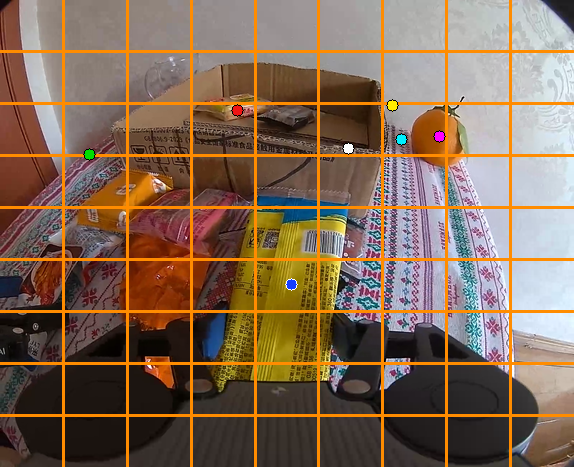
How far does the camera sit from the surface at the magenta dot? About 287 mm.
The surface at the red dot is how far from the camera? About 320 mm.
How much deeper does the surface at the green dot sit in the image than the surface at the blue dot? About 187 mm.
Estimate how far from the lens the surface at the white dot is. About 176 mm.
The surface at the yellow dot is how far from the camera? About 370 mm.
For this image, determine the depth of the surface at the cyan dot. About 368 mm.
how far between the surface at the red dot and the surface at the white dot About 210 mm.
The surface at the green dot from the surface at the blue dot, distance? About 387 mm.
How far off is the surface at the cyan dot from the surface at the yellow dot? About 64 mm.
